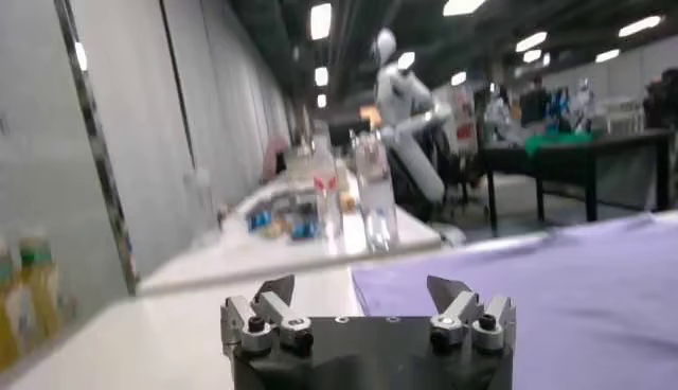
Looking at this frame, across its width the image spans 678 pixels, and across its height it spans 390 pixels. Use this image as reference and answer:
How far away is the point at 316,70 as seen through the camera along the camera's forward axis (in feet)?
13.944

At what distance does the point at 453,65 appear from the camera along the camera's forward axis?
422.7cm

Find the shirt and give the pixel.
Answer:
(551,286)

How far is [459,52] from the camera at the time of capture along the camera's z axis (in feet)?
13.708

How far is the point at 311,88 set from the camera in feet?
14.143

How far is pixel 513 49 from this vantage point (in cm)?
408.6

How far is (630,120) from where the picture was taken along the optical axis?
2164mm

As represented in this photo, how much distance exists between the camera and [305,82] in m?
4.303
